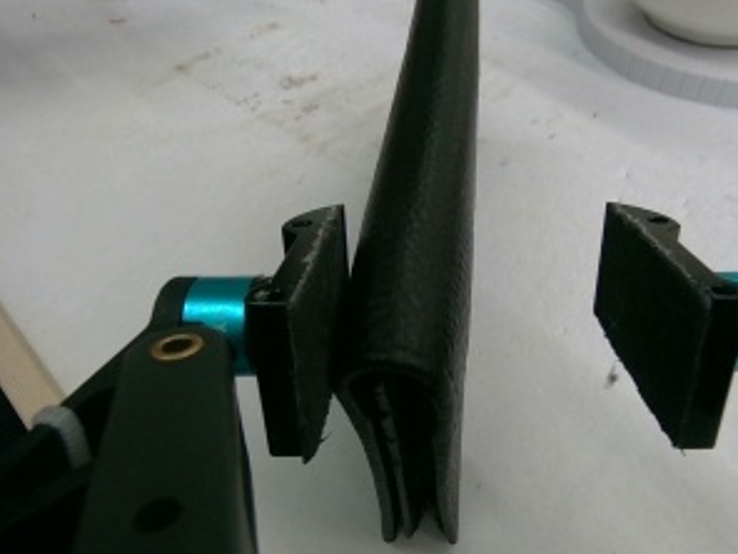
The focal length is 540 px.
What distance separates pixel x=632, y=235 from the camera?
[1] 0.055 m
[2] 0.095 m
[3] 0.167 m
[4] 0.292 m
2
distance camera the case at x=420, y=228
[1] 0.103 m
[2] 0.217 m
1
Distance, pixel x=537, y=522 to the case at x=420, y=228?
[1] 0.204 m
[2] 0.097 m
2
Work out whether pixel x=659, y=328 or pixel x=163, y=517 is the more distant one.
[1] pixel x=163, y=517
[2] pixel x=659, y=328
2
